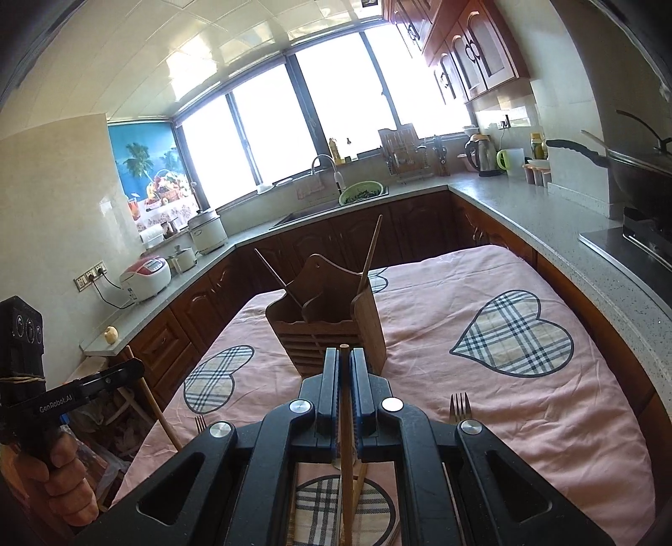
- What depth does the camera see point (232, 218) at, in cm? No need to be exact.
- It's 228 centimetres away.
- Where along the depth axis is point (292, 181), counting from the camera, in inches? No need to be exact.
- Around 83 inches.
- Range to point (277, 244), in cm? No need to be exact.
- Close to 166 centimetres.
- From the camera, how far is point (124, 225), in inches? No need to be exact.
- Estimated at 50 inches.
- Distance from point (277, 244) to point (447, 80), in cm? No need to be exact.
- Somewhere around 162 centimetres.
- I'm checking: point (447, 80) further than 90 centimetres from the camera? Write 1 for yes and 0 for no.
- 1
